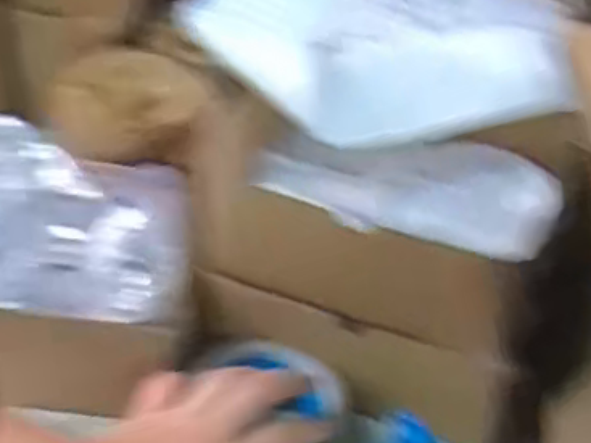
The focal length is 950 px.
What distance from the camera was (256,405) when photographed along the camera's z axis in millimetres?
514

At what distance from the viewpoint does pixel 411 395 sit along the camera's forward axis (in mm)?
591

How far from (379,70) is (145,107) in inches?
7.70

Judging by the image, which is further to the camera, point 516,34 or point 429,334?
point 516,34

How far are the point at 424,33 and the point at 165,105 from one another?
204 millimetres

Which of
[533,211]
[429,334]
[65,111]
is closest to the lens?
[429,334]

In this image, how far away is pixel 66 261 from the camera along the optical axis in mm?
572

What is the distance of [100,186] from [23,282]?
0.291ft

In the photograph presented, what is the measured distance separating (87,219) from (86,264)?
0.038 meters

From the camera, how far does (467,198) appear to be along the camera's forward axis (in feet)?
2.066

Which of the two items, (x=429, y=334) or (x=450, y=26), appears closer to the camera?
(x=429, y=334)

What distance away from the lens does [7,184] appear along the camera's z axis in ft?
2.036

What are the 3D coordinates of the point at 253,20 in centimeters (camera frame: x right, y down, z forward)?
(-2.7, -13.2, 62.9)

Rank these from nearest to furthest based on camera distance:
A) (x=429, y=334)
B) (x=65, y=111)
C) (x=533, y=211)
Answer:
(x=429, y=334) → (x=533, y=211) → (x=65, y=111)

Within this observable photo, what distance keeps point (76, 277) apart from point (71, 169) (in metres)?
0.090

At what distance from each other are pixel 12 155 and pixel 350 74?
0.733 ft

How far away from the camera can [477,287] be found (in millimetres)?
523

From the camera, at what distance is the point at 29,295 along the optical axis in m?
0.571

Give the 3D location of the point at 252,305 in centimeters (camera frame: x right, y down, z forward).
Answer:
(-2.7, 5.2, 59.6)

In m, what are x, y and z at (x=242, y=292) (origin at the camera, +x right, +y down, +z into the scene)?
(-0.033, 0.044, 0.597)

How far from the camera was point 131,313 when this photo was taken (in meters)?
0.576

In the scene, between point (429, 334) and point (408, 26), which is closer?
point (429, 334)

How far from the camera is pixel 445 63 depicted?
631 mm
